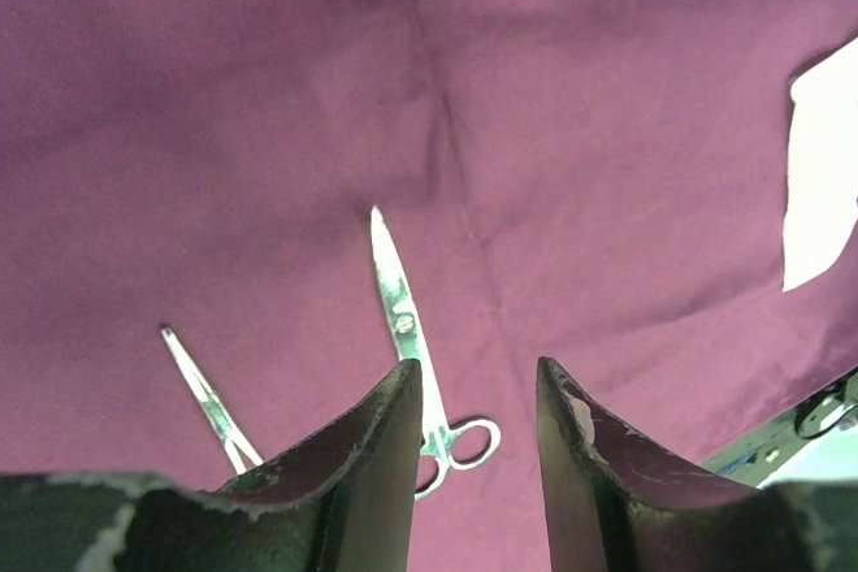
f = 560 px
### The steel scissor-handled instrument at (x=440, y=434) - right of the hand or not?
No.

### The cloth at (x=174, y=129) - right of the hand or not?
No.

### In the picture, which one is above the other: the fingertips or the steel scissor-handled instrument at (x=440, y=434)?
The fingertips.

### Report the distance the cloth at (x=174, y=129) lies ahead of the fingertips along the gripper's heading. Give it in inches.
1.6 in.

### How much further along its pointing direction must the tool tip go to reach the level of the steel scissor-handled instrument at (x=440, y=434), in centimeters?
2.4 cm.

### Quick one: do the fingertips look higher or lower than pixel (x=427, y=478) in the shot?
Higher.

